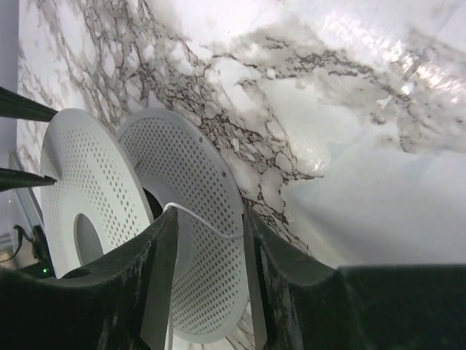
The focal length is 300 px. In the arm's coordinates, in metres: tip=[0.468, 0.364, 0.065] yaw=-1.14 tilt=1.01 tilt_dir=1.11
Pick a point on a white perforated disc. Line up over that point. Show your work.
White perforated disc: at (177, 164)
Going straight down, the gripper lands at: (262, 199)
Offset right in the picture ≈ -0.074 m
Offset up in the picture ≈ 0.015 m
Picture right, in the arm's axes = (cos(yaw), sin(yaw)) = (cos(-1.14), sin(-1.14)) = (0.418, -0.909)
Picture up, in the arm's axes = (-sin(yaw), cos(yaw)) = (0.909, 0.418)
Move = offset right * picture right + offset up * picture up = -0.074 * (0.418, -0.909) + 0.015 * (0.909, 0.418) = (-0.017, 0.074) m
Target = tip + move = (0.468, 0.364) + (-0.017, 0.074) = (0.451, 0.438) m
Distance to move = sqrt((-0.017)^2 + 0.074^2) = 0.076 m
Already lined up (within 0.02 m)? 0.076 >= 0.02, so no
